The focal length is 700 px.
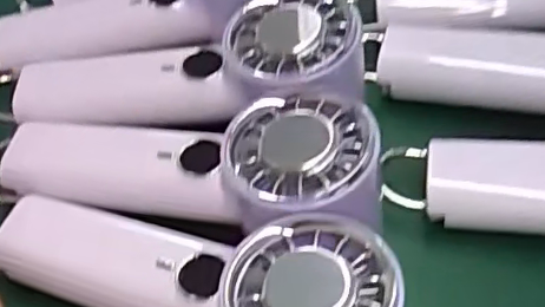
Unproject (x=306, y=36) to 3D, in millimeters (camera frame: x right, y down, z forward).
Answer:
(15, -53, 325)

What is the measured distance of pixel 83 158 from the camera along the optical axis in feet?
1.071

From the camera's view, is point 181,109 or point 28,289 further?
point 181,109

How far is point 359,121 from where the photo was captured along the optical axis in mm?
286

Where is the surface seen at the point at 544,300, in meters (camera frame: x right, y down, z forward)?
(0.124, 0.068, 0.338)

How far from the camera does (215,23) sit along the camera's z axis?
1.183 ft

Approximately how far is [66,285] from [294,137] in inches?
4.47

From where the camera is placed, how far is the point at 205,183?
11.96 inches

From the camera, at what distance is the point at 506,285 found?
13.40 inches

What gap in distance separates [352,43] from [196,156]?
8.6 cm

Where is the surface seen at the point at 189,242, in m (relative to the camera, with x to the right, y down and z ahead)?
(-0.035, 0.037, 0.290)

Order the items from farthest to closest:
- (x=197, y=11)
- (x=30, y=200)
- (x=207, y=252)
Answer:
1. (x=197, y=11)
2. (x=30, y=200)
3. (x=207, y=252)

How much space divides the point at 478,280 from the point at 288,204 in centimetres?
12.4

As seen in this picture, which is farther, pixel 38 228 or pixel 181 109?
pixel 181 109

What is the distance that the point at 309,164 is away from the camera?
27.8 centimetres

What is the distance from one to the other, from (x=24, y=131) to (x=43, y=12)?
0.084 meters

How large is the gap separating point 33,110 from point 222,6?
11.0cm

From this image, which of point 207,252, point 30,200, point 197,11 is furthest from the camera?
point 197,11

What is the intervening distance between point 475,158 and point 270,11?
0.117m

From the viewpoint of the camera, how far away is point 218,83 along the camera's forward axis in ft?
1.105

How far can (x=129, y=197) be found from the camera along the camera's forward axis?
31.2 centimetres

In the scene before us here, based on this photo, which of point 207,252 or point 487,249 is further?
point 487,249

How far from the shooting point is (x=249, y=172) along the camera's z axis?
28.4 centimetres
